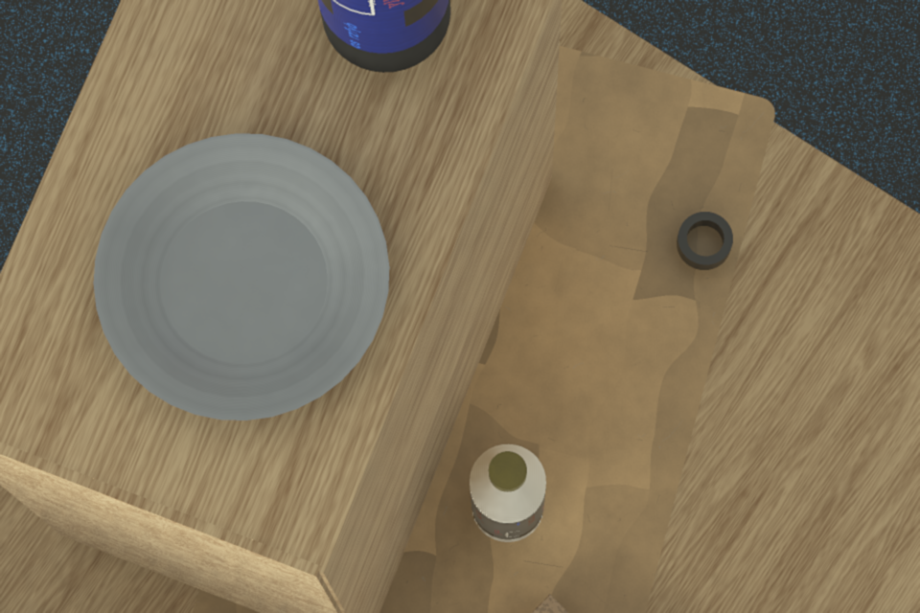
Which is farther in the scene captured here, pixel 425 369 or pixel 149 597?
pixel 149 597

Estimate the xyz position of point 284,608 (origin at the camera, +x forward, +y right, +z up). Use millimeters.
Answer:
(1973, -138, -237)

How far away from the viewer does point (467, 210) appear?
1.679 metres

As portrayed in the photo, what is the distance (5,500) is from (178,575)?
184 mm

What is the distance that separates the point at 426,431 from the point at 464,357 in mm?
99

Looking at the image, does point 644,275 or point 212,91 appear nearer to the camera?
point 212,91

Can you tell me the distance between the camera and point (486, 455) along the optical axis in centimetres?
200.2

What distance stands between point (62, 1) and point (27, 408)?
1360mm

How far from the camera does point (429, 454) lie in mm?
2030

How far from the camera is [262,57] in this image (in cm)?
170.7

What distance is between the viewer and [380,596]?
6.771 ft

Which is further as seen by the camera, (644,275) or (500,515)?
(644,275)

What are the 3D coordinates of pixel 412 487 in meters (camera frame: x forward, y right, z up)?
(1.989, -0.037, -0.142)

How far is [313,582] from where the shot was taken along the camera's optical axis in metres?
1.671

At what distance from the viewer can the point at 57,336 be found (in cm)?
166.4

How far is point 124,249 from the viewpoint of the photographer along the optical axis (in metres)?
1.661

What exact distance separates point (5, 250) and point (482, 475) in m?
1.048
